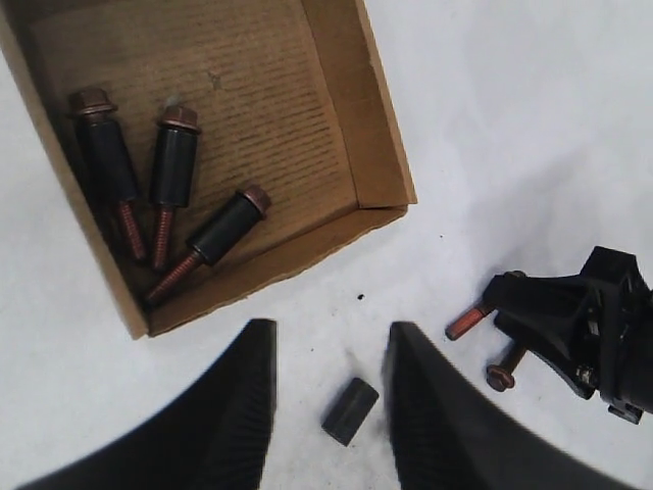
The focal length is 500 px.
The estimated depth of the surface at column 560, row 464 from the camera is 6 cm.
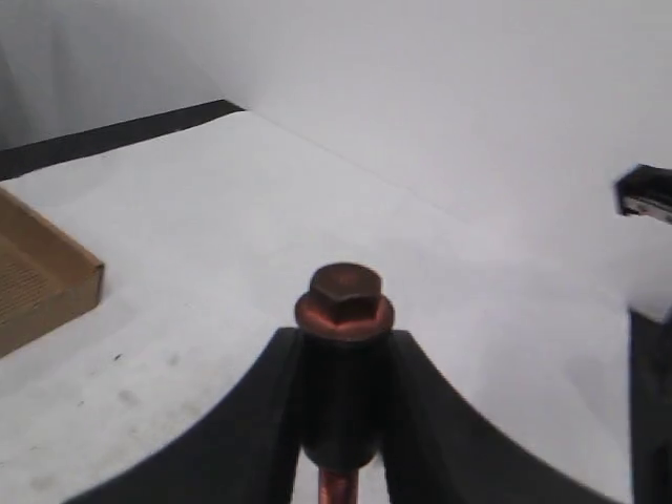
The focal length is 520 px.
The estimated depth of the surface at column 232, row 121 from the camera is 78 cm.
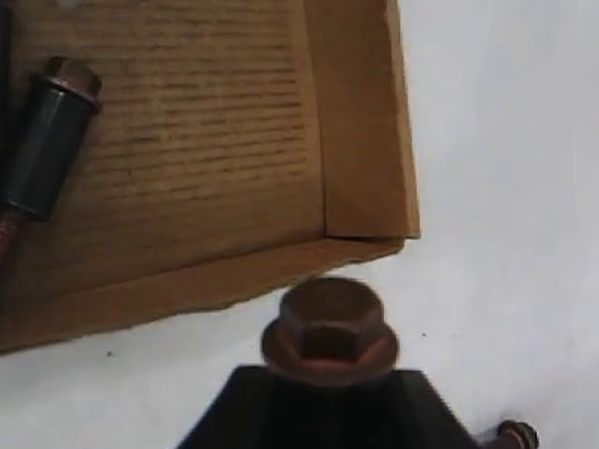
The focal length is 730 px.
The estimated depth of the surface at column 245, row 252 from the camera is 26 cm.
